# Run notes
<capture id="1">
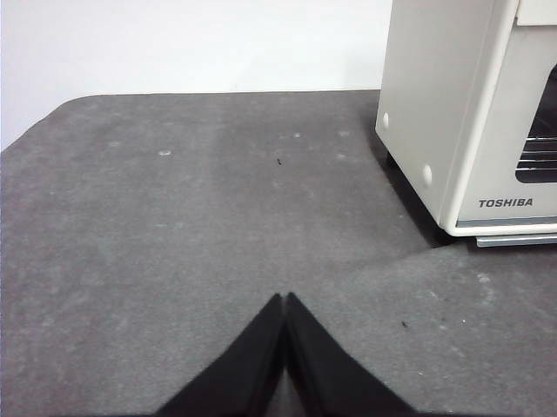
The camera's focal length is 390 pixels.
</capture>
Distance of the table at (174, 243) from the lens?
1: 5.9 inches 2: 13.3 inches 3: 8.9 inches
2
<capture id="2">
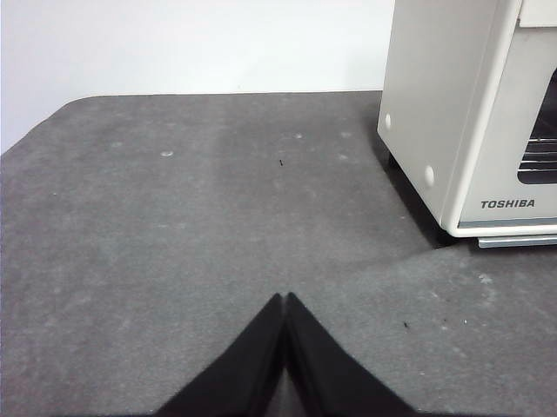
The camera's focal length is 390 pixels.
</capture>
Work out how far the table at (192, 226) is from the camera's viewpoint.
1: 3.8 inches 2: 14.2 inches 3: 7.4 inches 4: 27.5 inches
2
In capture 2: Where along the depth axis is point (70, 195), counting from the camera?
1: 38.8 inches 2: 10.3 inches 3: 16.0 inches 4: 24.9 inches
3
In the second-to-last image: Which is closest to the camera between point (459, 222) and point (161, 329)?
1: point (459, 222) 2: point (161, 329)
2
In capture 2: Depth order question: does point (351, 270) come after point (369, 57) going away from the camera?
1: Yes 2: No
2
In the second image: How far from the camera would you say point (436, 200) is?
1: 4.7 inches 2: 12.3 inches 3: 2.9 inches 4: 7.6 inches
2
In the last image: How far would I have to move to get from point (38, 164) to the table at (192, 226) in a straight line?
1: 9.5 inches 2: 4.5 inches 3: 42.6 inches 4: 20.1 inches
1
